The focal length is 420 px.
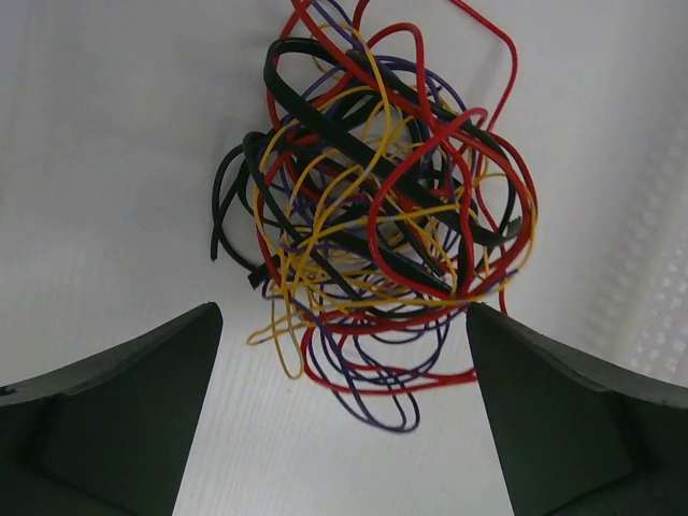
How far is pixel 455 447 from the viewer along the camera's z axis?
0.870 ft

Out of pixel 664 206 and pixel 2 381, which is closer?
pixel 2 381

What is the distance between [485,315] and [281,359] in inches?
4.94

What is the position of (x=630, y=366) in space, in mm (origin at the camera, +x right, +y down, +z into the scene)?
(195, 70, 287)

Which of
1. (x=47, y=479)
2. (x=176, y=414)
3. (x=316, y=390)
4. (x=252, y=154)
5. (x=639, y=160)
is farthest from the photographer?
(x=639, y=160)

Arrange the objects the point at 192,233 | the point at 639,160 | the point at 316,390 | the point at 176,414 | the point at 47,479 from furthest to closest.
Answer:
the point at 639,160, the point at 316,390, the point at 192,233, the point at 176,414, the point at 47,479

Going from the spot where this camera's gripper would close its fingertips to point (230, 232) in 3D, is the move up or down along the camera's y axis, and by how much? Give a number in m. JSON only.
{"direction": "up", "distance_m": 0.033}

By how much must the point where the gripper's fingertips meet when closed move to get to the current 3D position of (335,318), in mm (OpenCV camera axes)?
(-3, 8, 50)

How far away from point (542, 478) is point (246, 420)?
0.169 metres

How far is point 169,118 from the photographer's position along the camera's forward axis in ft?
0.617

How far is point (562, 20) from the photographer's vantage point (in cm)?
22.5

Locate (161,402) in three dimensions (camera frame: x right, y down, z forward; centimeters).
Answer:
(-4.6, 3.4, 10.3)

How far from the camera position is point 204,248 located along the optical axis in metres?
0.203

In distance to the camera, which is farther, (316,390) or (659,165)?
(659,165)

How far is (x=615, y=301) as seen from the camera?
0.273 m

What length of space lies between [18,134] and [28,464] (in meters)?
0.167

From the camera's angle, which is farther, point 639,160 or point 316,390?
point 639,160

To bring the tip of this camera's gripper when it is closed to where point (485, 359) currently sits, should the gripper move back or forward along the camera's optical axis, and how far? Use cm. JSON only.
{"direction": "back", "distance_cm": 1.9}

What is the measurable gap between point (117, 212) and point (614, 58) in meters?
0.277

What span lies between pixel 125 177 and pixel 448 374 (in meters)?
0.203

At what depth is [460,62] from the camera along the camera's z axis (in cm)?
21.6

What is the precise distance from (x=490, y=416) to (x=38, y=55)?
0.219m

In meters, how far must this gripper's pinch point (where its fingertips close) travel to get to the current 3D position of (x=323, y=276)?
0.049

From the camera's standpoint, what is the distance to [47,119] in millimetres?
176

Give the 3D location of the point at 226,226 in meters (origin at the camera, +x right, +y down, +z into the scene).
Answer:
(-0.058, -0.019, 0.204)

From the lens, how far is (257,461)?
0.232 metres

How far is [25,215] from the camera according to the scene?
181 millimetres
